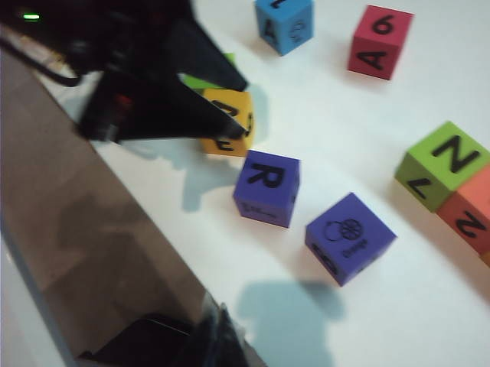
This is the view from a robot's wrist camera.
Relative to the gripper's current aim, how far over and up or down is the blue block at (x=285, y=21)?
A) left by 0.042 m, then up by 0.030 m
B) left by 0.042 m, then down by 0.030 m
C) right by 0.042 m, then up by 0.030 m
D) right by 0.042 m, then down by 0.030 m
C)
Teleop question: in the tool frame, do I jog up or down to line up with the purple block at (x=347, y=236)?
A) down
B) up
A)
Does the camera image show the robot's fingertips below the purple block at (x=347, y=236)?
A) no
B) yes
B)
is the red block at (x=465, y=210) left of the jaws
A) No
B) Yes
A)
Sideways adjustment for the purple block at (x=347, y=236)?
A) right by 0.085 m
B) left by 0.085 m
A)
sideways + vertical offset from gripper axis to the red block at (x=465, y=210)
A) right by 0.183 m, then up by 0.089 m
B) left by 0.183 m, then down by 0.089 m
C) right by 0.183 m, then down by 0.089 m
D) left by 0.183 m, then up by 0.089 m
C)
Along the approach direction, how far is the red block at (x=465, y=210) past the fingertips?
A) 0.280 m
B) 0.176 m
B)
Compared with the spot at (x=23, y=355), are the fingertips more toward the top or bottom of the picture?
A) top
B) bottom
A)
